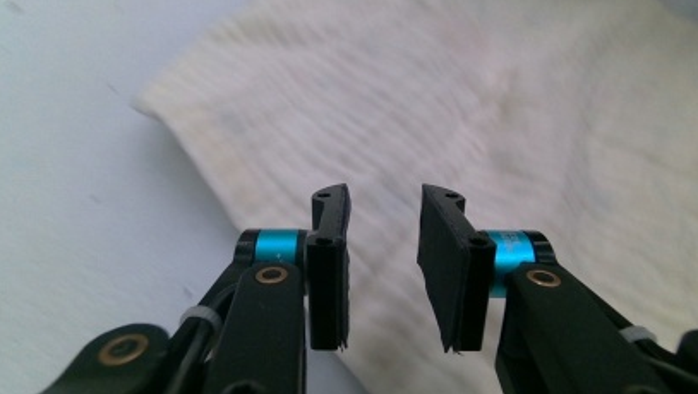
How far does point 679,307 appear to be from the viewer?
5.17 inches

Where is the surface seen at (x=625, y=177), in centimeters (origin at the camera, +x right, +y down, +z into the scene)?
(12.0, -0.9, 16.1)

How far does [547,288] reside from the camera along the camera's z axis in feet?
0.224

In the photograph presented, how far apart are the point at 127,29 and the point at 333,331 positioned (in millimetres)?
210

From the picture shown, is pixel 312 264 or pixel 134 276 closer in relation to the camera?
pixel 312 264

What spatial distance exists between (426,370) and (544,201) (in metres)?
0.085

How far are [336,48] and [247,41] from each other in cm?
4.8

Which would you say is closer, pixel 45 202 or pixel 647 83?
pixel 45 202

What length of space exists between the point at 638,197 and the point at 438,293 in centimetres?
12.1

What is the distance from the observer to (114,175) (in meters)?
0.152

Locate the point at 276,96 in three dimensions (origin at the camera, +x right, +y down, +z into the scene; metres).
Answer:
(-0.035, -0.048, 0.179)

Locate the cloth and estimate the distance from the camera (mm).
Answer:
[501, 105], 181 mm

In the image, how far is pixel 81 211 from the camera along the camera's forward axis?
0.143 meters

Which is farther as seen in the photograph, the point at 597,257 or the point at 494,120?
the point at 494,120

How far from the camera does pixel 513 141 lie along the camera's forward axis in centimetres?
17.0

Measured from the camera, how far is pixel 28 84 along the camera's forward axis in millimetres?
178

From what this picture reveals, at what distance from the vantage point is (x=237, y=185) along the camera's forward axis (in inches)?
5.96

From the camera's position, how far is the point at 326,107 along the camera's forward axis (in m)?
0.177
